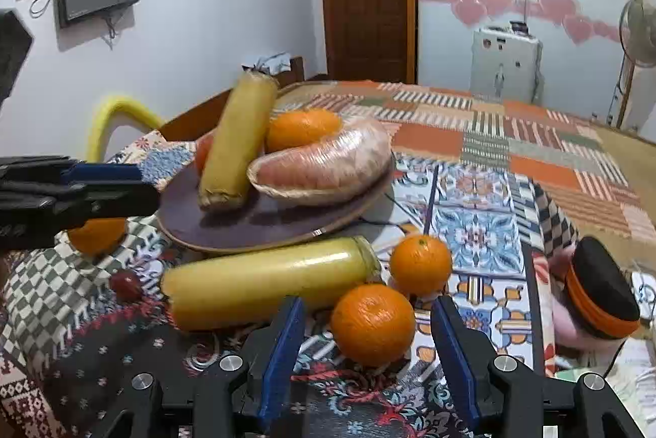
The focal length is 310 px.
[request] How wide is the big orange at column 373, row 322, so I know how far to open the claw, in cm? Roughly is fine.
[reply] 4 centimetres
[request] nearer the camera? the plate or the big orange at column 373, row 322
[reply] the big orange
